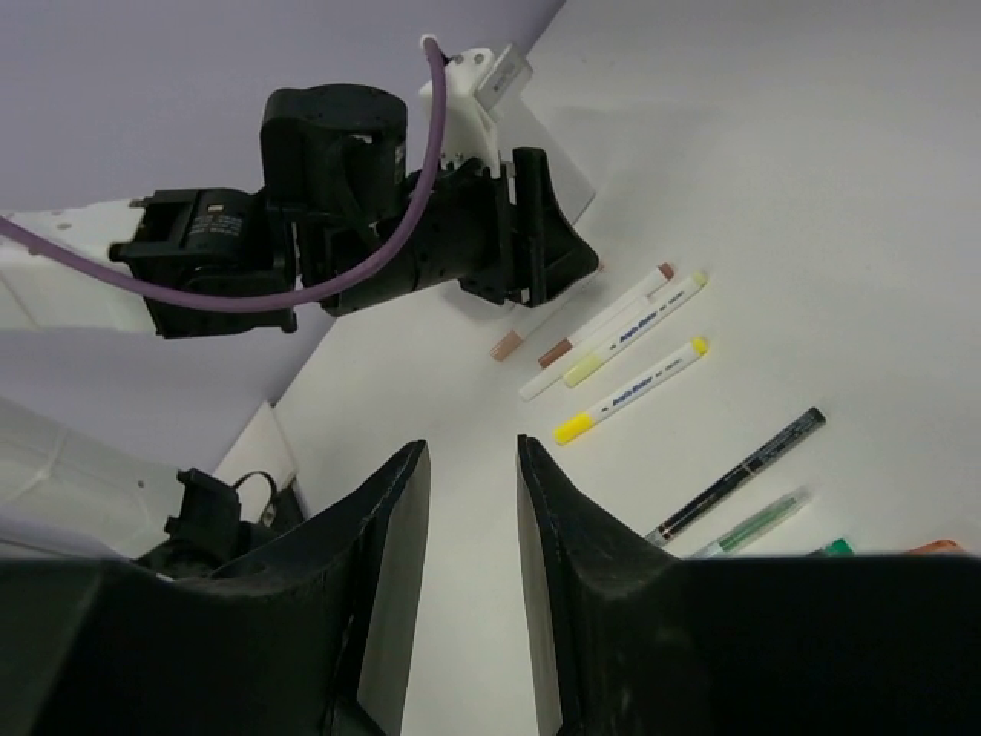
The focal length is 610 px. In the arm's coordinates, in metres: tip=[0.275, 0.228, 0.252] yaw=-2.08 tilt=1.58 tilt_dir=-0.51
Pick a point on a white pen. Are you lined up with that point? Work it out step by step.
White pen: at (696, 348)
Going straight down, the gripper lands at: (790, 651)
Error right in the picture ≈ 0.002 m
Error up in the picture ≈ 0.182 m
Picture right, in the arm's axes = (cos(yaw), sin(yaw)) = (cos(-2.08), sin(-2.08)) = (-0.487, -0.873)
Picture up, in the arm's axes = (-sin(yaw), cos(yaw)) = (0.873, -0.487)
Move = error right × picture right + error up × picture up = 0.002 × (-0.487, -0.873) + 0.182 × (0.873, -0.487) = (0.158, -0.090) m
Goal = tip + move = (0.275, 0.228) + (0.158, -0.090) = (0.433, 0.138) m
Distance to move = √(0.158² + (-0.090)²) = 0.182 m
Lined up (within 0.02 m)? 0.182 ≥ 0.02, so no
